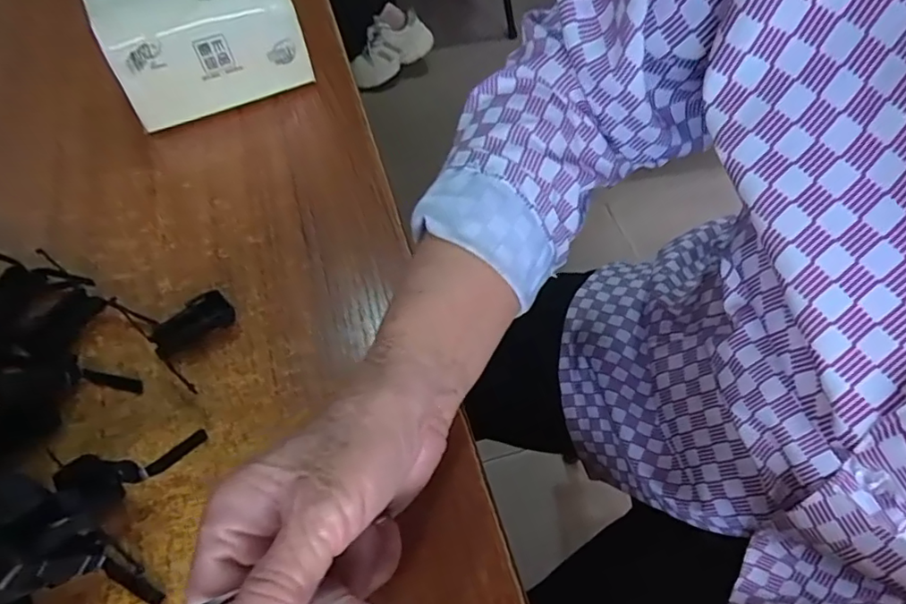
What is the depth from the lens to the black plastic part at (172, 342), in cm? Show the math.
Edges: (109, 299), (197, 394)
Actual span across the line of sight ≈ 7.6 cm
Span in the image = √((197 - 109)² + (394 - 299)²) = 129 px
Focal length ≈ 560 px
Distance = focal length × actual span / span in the image = 560 × 7.6 / 129 = 33.0 cm
